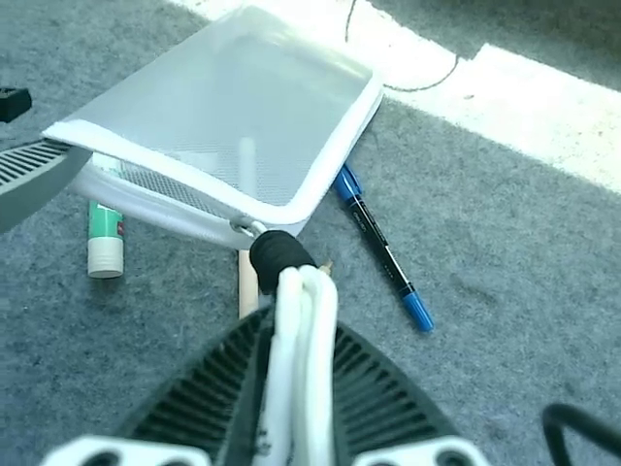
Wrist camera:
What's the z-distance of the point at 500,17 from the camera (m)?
Maybe 0.376m.
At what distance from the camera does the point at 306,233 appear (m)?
Estimated at 0.299m.
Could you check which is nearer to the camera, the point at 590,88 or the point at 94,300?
The closer one is the point at 94,300.
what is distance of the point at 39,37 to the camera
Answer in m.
Estimated at 0.331m.
